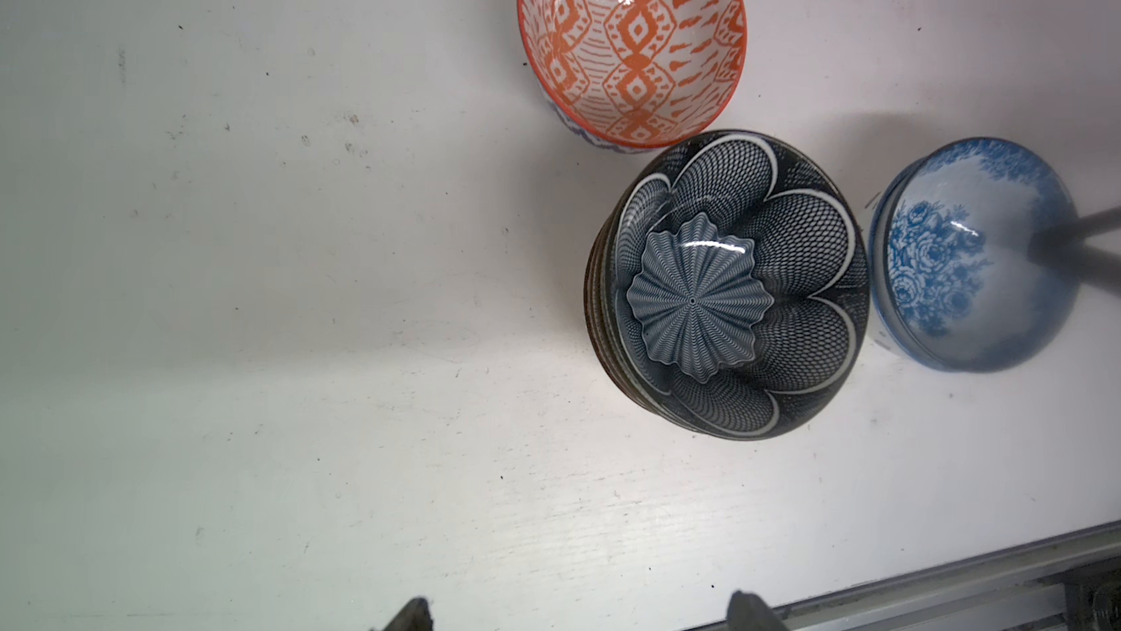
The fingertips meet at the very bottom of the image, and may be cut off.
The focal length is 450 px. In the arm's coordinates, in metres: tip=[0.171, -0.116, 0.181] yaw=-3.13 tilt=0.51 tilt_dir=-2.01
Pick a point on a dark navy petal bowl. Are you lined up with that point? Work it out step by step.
Dark navy petal bowl: at (726, 285)
Going straight down, the gripper lands at: (517, 451)
Gap right in the picture ≈ 0.095 m
Gap up in the picture ≈ 0.084 m
Picture right, in the arm's axes = (cos(yaw), sin(yaw)) = (cos(-3.13), sin(-3.13)) = (-1.000, -0.012)
Picture up, in the arm's axes = (-sin(yaw), cos(yaw)) = (0.012, -1.000)
Move = gap right · picture right + gap up · picture up = 0.095 · (-1.000, -0.012) + 0.084 · (0.012, -1.000) = (-0.094, -0.085) m
Goal = tip + move = (0.171, -0.116) + (-0.094, -0.085) = (0.077, -0.201) m
Length of the move = √((-0.094)² + (-0.085)²) = 0.127 m
Lined up (within 0.02 m)? 0.127 ≥ 0.02, so no
